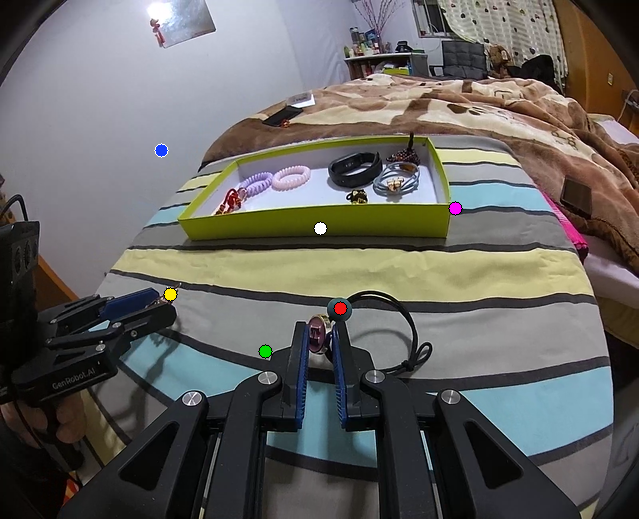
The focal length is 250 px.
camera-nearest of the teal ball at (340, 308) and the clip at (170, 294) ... the teal ball
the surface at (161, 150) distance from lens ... 1142 mm
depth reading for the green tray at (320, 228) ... 204 mm
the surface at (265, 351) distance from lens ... 150 mm
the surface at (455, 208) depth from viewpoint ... 196 mm
